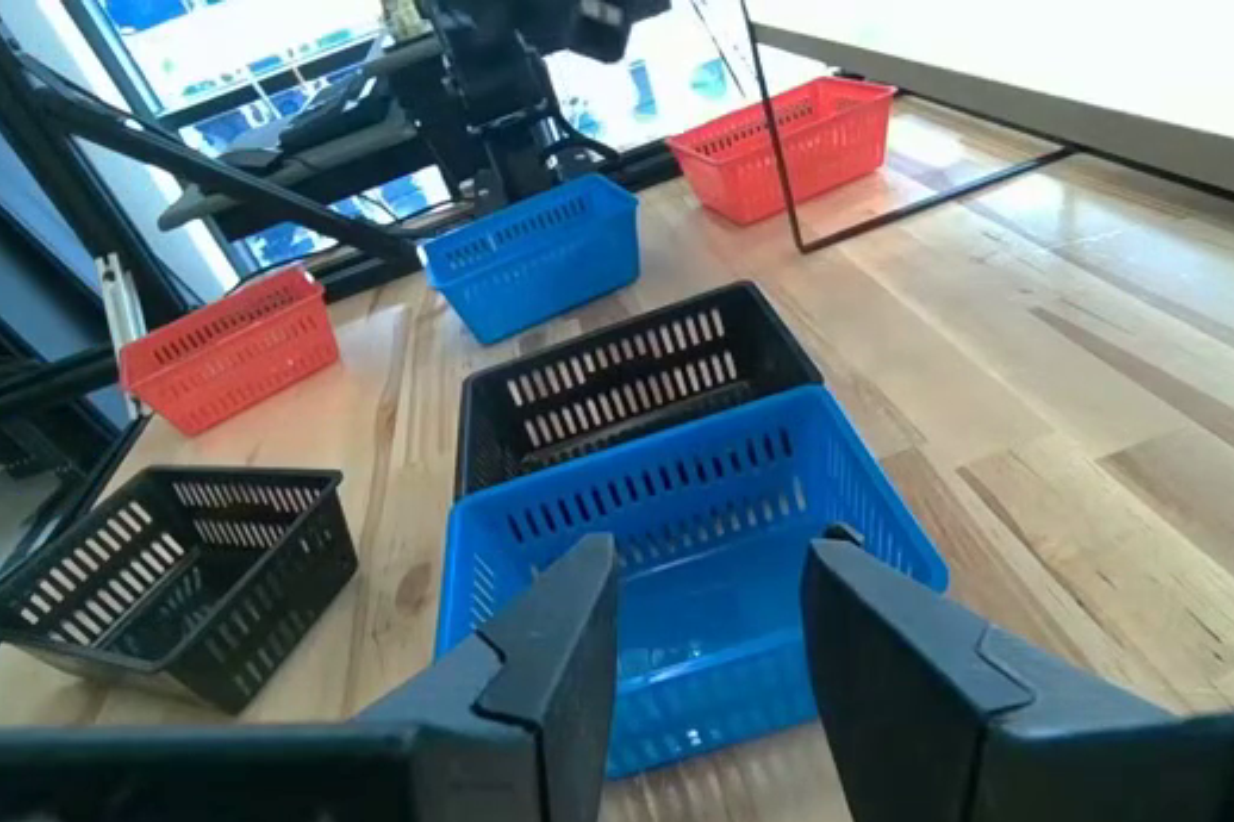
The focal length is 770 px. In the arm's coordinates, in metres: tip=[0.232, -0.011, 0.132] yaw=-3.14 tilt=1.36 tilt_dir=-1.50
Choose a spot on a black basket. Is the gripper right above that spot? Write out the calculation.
Black basket: at (175, 594)
Spot straight below the gripper: below the image
Gap right in the image ≈ -0.302 m
Gap up in the image ≈ 0.202 m
Image right, in the arm's axes = (cos(yaw), sin(yaw)) = (cos(-3.14), sin(-3.14)) = (-1.000, -0.002)
Image up, in the arm's axes = (-sin(yaw), cos(yaw)) = (0.002, -1.000)
Move = gap right × image right + gap up × image up = -0.302 × (-1.000, -0.002) + 0.202 × (0.002, -1.000) = (0.302, -0.201) m
Goal = tip + move = (0.232, -0.011) + (0.302, -0.201) = (0.534, -0.212) m
Length of the move = √(0.302² + (-0.201)²) = 0.363 m
Lined up (within 0.02 m)? 0.363 ≥ 0.02, so no
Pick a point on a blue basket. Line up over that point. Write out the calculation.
Blue basket: at (713, 496)
Spot straight below the gripper: below the image
Gap right in the image ≈ -0.016 m
Gap up in the image ≈ 0.167 m
Image right, in the arm's axes = (cos(yaw), sin(yaw)) = (cos(-3.14), sin(-3.14)) = (-1.000, -0.002)
Image up, in the arm's axes = (-sin(yaw), cos(yaw)) = (0.002, -1.000)
Move = gap right × image right + gap up × image up = -0.016 × (-1.000, -0.002) + 0.167 × (0.002, -1.000) = (0.016, -0.167) m
Goal = tip + move = (0.232, -0.011) + (0.016, -0.167) = (0.248, -0.178) m
Length of the move = √(0.016² + (-0.167)²) = 0.168 m
Lined up already (within 0.02 m)? 0.168 ≥ 0.02, so no
